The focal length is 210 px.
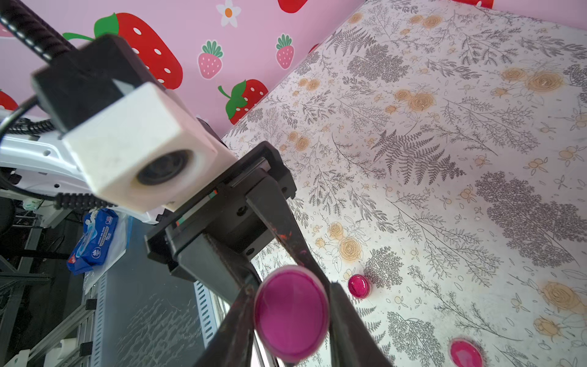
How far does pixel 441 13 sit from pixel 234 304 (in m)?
0.695

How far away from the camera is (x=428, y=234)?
1.086ft

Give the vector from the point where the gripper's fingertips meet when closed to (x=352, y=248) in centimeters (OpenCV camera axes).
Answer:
(11.4, 6.5, 27.8)

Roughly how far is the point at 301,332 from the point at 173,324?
55.2 cm

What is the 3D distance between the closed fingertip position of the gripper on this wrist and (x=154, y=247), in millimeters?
89

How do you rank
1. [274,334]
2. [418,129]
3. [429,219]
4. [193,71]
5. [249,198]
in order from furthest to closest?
[193,71], [418,129], [429,219], [249,198], [274,334]

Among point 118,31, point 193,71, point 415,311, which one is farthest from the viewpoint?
point 193,71

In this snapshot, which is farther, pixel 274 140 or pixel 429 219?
pixel 274 140

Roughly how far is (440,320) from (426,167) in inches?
8.82

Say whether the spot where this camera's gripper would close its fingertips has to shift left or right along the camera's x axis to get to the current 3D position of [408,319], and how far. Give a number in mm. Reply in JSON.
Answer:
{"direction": "right", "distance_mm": 173}

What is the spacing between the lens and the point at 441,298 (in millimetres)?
294

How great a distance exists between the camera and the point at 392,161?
0.404 m

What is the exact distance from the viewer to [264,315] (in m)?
0.082

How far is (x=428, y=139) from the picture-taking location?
1.272ft

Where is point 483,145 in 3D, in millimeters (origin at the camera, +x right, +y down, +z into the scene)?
(325, -54, 345)

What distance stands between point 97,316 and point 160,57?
2.365 feet

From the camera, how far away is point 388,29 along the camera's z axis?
0.541 meters

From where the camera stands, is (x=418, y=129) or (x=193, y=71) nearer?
(x=418, y=129)

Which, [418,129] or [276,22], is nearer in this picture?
[418,129]

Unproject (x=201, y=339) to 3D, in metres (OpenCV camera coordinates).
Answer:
(-0.187, 0.314, 0.434)

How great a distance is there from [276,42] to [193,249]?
0.684m

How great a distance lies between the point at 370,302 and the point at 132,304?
2.051 feet

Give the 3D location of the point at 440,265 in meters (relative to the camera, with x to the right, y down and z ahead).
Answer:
(0.227, 0.119, 0.309)

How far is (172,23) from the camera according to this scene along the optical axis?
50.1cm

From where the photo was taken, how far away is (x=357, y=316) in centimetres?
7.3

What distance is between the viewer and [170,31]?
510 millimetres

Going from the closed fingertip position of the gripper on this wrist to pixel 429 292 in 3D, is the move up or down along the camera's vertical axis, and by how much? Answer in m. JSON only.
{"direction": "down", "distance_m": 0.104}
